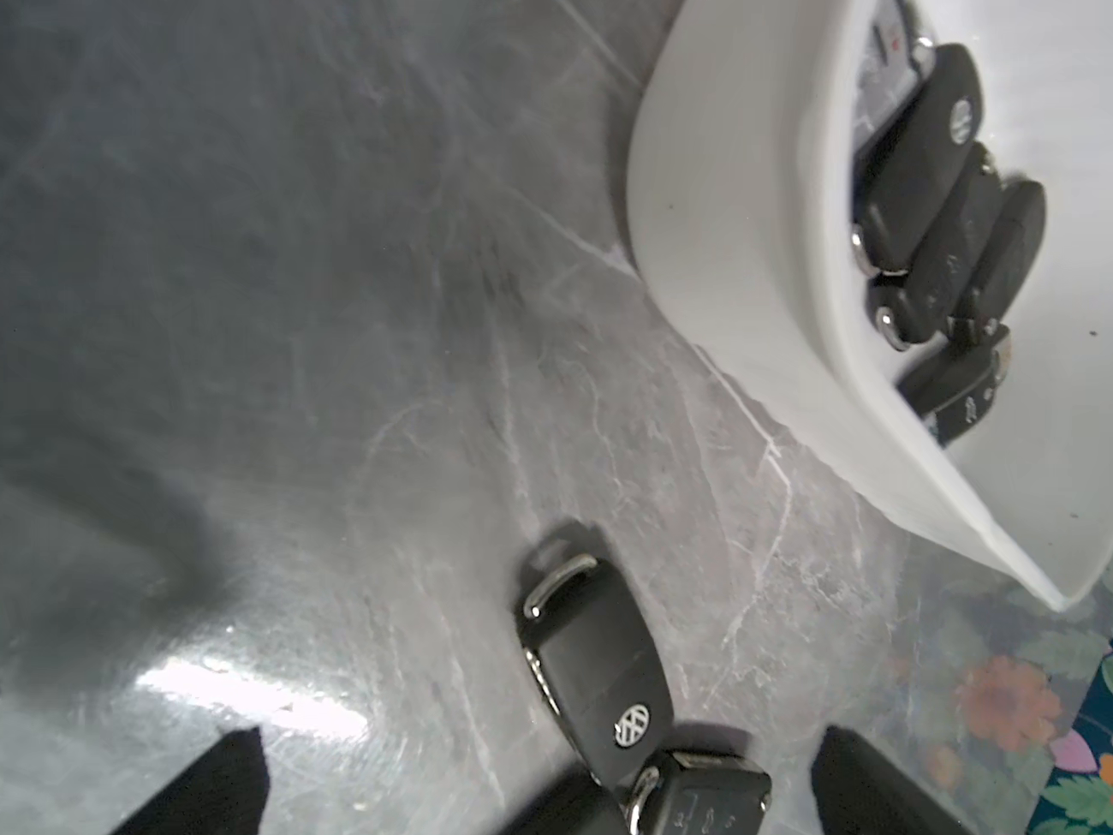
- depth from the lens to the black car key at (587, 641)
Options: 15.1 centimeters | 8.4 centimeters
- 15.1 centimeters
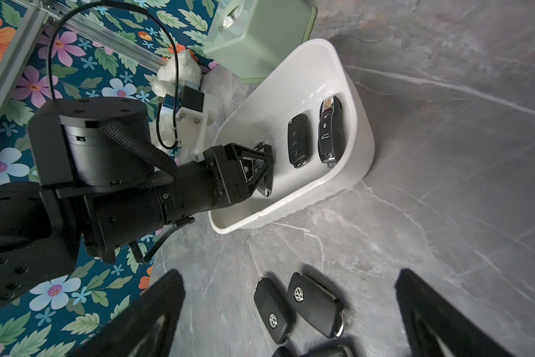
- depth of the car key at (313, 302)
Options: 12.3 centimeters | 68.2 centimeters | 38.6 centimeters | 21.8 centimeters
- 21.8 centimeters
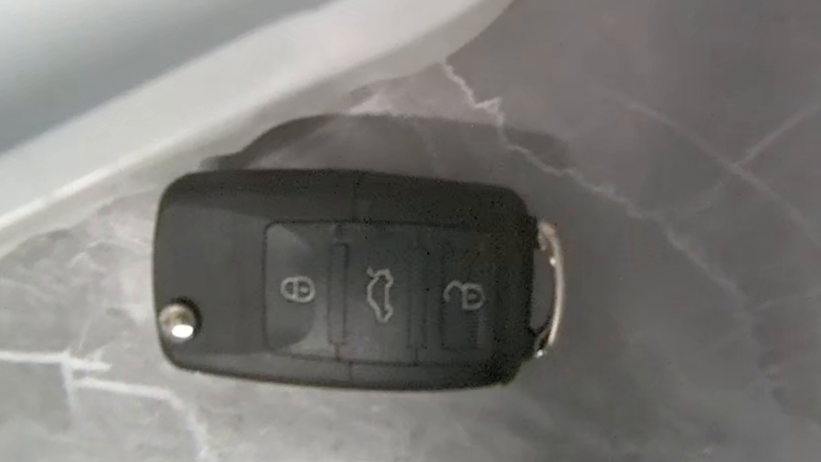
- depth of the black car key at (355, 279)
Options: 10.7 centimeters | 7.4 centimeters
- 10.7 centimeters
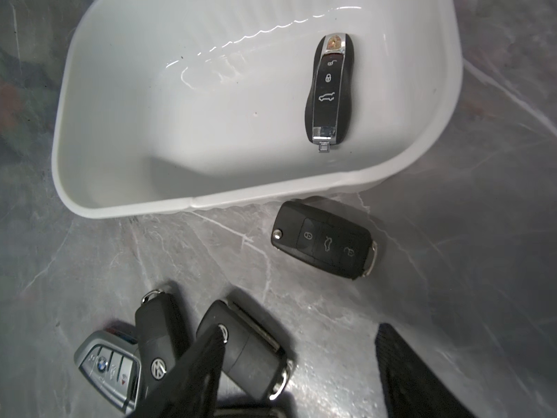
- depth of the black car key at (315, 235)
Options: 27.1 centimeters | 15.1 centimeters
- 15.1 centimeters
